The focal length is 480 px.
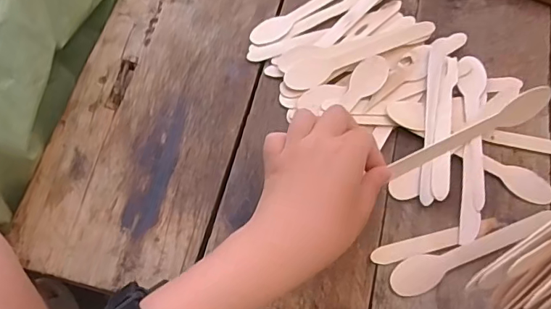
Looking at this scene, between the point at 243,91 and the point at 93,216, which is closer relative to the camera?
the point at 93,216

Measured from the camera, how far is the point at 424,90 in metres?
0.446

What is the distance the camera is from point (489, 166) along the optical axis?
1.358 feet

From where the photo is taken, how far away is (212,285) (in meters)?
0.280

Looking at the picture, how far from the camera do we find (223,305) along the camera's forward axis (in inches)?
10.96

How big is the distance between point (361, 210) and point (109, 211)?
0.680ft

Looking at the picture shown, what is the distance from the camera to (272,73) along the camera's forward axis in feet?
1.490

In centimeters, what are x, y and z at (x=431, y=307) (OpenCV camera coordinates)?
(11.9, 11.8, 35.8)

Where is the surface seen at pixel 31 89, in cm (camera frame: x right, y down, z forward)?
(-19.4, -5.1, 38.1)

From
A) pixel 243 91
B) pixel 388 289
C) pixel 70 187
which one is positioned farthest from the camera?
pixel 243 91

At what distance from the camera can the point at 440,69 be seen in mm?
453

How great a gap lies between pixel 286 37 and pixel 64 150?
0.232 meters

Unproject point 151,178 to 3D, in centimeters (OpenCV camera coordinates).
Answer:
(-10.7, 2.1, 40.5)

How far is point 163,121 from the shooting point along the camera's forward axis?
0.430m

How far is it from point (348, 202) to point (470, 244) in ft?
0.423

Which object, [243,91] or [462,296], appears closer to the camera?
[462,296]

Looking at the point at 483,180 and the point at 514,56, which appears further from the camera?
the point at 514,56

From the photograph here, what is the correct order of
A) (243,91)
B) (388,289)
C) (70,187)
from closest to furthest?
(388,289) → (70,187) → (243,91)

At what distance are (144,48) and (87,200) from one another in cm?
16.2

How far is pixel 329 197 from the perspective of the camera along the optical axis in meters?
0.314

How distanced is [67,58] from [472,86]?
40.3 cm

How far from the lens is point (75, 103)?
1.434 ft

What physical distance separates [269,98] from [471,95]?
18.7cm
